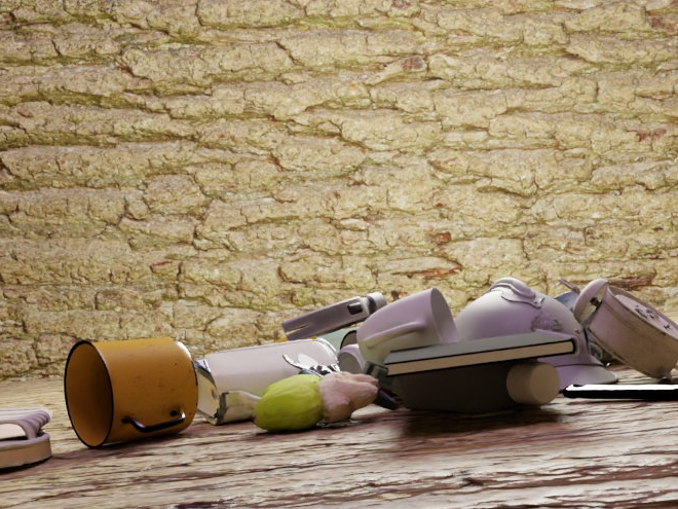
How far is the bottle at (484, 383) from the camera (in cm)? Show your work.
Edge pixels: (399, 400), (559, 379)
Physical span ~ 14.8 cm
Span in the image = sqrt((559 - 399)**2 + (400 - 379)**2) = 161 px
Focal length ~ 940 px
Depth = focal length * physical span / span in the image = 940 * 14.8 / 161 = 86.4 cm
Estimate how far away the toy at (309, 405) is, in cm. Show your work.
Edge pixels: (256, 405), (375, 397)
Physical span ~ 11.0 cm
Span in the image = sqrt((375 - 256)**2 + (405 - 397)**2) = 119 px
Depth = focal length * physical span / span in the image = 940 * 11.0 / 119 = 86.9 cm
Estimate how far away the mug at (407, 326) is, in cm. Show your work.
Edge pixels: (357, 342), (451, 312)
Physical span ~ 9.9 cm
Span in the image = sqrt((451 - 357)**2 + (342 - 312)**2) = 99 px
Depth = focal length * physical span / span in the image = 940 * 9.9 / 99 = 94.0 cm
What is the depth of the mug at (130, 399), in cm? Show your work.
Edge pixels: (64, 392), (198, 392)
Physical span ~ 12.8 cm
Span in the image = 198 - 64 = 134 px
Depth = focal length * physical span / span in the image = 940 * 12.8 / 134 = 89.8 cm
